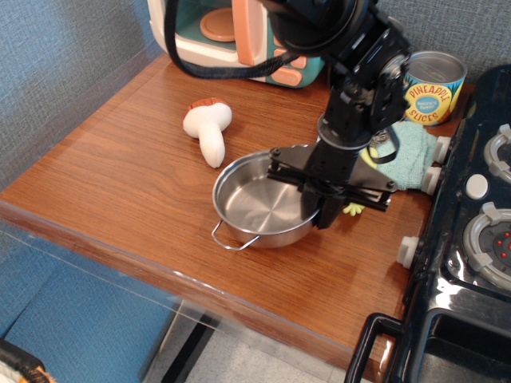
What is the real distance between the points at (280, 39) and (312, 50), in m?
0.019
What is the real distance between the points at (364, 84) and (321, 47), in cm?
6.9
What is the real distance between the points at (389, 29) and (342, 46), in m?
0.029
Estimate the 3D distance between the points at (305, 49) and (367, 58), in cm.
5.3
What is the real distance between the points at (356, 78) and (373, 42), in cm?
2.4
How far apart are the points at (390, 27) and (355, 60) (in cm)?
2.4
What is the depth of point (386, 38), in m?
0.262
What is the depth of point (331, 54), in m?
0.254
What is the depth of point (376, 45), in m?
0.261
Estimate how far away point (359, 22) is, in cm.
24.7
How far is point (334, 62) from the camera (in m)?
0.259
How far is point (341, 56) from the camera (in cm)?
25.9
